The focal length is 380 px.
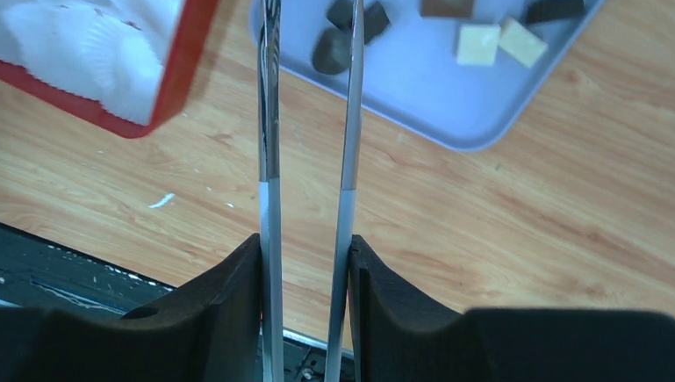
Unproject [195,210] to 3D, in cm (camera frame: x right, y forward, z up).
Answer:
(-14.5, 38.0, -2.0)

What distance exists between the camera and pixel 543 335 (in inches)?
1.29

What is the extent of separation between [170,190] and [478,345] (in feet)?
1.25

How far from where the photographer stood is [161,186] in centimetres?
36.9

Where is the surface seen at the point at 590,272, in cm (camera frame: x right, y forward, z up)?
(25.3, 38.6, -8.2)

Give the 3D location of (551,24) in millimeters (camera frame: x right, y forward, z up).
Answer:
(153, 275, 120)

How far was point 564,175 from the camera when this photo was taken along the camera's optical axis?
0.34 meters

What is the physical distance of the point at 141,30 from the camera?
0.28m

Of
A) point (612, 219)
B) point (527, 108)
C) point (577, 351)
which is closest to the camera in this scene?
point (577, 351)

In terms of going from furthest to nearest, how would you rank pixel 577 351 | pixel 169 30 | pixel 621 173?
pixel 621 173
pixel 169 30
pixel 577 351

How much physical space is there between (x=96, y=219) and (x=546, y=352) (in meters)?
0.46

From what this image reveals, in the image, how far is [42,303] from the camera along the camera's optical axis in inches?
17.87

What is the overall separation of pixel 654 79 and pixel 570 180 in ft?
0.31

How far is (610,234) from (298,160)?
0.30 meters

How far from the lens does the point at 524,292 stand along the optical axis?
40.4 cm

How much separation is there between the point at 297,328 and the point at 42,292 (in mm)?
317

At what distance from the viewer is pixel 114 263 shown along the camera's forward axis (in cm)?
42.1

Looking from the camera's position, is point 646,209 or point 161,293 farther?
point 161,293

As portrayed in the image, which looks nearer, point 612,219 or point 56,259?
point 612,219

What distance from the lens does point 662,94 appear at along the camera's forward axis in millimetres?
301

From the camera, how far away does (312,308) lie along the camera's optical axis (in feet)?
1.42

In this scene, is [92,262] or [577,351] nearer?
[577,351]

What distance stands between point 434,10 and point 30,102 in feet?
1.19
